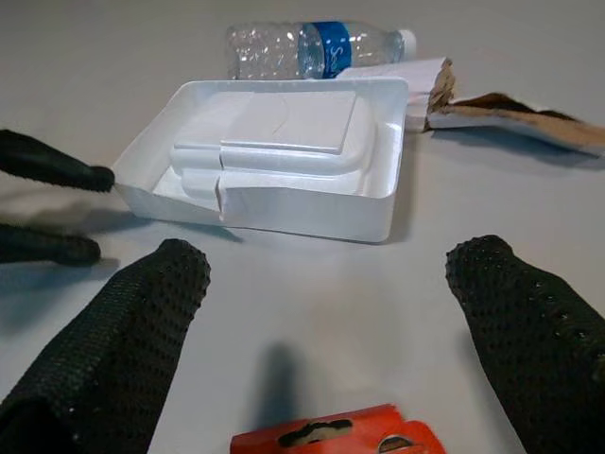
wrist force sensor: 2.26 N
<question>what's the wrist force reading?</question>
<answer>2.26 N</answer>
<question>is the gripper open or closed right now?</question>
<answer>open</answer>
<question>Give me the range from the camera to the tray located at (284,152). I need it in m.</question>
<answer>0.187 m</answer>
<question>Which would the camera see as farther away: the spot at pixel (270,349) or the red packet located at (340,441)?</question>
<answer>the spot at pixel (270,349)</answer>
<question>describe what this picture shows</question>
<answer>Black textured gripper fingers over a pale surface with a white tray-like container, a clear plastic bottle with a blue label, some torn cardboard and a red piece of packaging at the bottom.</answer>
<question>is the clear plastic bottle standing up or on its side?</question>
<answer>lying on its side</answer>
